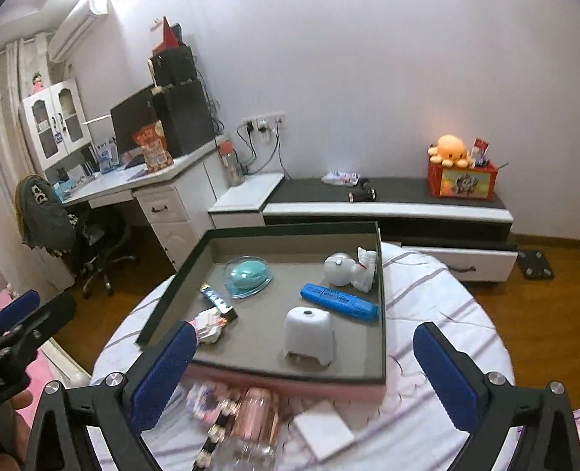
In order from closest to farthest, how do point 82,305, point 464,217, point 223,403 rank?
1. point 223,403
2. point 464,217
3. point 82,305

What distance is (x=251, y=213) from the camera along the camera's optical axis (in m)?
1.233

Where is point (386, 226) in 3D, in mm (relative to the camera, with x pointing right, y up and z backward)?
(409, 43, -1055)

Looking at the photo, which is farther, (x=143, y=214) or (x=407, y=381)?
(x=143, y=214)

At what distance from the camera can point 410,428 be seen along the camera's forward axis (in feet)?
0.568

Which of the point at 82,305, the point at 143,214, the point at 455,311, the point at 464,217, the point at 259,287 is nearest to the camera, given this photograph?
the point at 455,311

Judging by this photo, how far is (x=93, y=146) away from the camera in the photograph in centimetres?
176.6

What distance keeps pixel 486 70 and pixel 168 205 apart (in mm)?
1683

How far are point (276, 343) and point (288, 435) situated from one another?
0.113 m

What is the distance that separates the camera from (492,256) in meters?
0.904

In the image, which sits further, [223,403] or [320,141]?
[320,141]

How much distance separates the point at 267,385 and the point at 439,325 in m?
0.206

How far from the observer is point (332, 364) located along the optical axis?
9.90 inches

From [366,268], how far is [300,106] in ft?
3.810

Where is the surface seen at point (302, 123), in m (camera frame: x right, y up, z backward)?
(0.060, 0.592, -1.278)

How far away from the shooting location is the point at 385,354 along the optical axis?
0.662ft

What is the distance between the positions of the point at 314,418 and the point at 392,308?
0.546 feet

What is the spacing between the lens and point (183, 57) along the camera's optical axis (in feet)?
3.396

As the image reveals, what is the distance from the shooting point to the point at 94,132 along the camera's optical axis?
171.1 centimetres

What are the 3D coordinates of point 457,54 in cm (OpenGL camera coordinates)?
(76.7, 87.5, -80.3)

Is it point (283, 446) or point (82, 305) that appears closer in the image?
point (283, 446)

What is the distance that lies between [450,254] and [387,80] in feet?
2.820

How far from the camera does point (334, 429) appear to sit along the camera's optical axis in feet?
0.590
